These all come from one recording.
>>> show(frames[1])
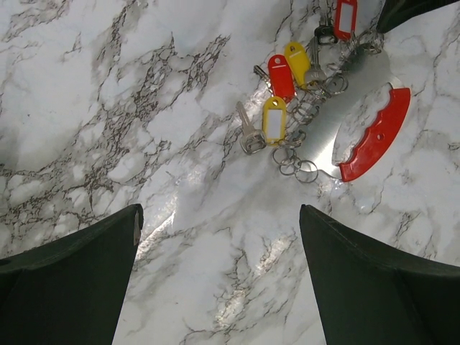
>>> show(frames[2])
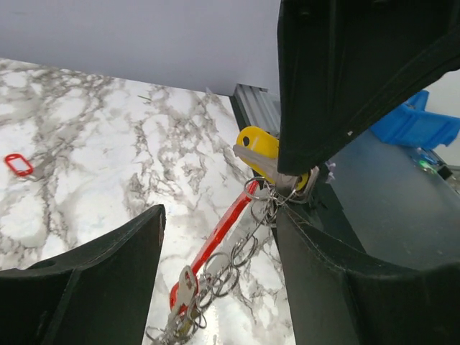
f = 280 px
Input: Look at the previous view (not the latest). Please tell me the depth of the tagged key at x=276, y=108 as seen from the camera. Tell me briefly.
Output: Its depth is about 28.2 cm.
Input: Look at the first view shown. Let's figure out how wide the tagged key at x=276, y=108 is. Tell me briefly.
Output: I'd put it at 2.4 cm.
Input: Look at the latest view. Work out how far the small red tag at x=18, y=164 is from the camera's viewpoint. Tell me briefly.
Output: Roughly 39.0 cm.
